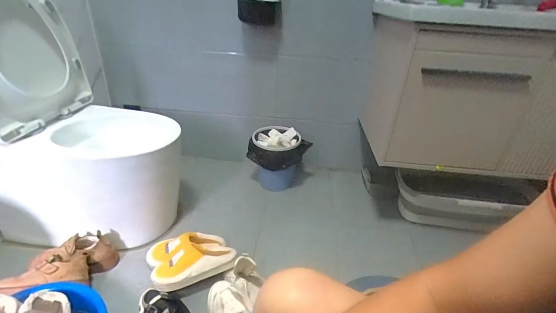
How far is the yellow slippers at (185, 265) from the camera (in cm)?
93.8
